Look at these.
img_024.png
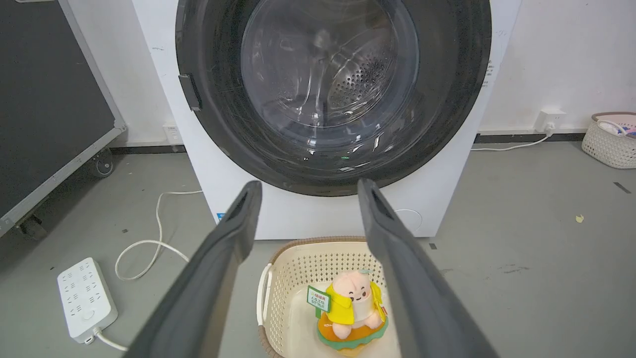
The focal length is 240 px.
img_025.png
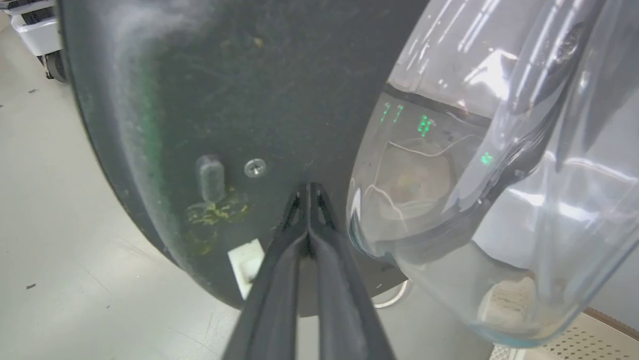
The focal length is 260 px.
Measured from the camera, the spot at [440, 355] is 48.7 cm away.
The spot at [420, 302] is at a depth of 55.9 cm.
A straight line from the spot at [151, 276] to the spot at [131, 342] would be 14.3 cm long.
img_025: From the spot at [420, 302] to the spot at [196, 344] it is 48.2 cm.
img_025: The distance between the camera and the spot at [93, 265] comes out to 57.7 cm.
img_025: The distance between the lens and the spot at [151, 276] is 61.3 cm.
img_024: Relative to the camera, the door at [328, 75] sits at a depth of 45.8 cm.
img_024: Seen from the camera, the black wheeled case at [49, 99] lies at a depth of 77.3 cm.
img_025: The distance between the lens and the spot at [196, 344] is 52.5 cm.
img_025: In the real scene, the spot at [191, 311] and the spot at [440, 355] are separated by 52.7 cm, point to point.
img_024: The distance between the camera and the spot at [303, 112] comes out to 50.2 cm.
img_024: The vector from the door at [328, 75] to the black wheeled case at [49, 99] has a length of 97.7 cm.
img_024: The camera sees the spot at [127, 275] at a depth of 66.2 cm.
